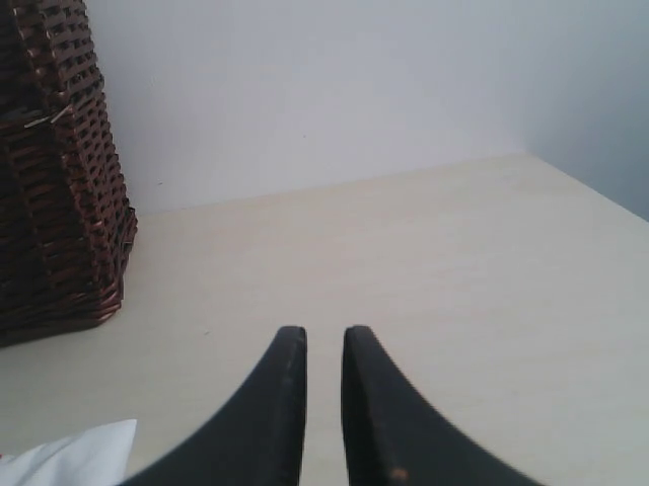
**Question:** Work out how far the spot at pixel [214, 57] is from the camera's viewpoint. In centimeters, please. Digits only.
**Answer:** 62.3

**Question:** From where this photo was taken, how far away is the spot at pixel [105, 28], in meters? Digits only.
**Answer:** 0.589

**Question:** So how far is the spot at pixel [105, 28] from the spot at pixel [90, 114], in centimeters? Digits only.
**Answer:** 16.0

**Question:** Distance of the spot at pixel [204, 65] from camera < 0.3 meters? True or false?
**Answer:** False

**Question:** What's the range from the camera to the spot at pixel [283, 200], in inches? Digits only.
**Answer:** 27.8

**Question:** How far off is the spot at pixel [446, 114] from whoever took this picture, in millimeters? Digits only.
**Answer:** 707

